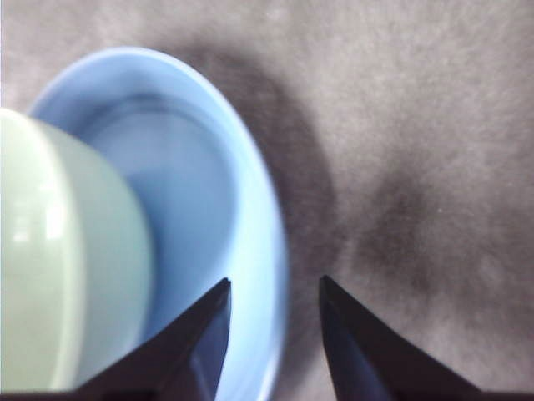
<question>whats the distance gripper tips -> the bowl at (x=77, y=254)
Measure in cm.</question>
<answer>6.6</answer>
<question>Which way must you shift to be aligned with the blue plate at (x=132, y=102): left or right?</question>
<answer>left</answer>
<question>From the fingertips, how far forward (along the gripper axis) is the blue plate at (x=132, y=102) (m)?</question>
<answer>0.093</answer>
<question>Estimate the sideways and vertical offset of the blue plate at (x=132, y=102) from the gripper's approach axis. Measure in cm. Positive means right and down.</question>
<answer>(-7.3, -4.9)</answer>
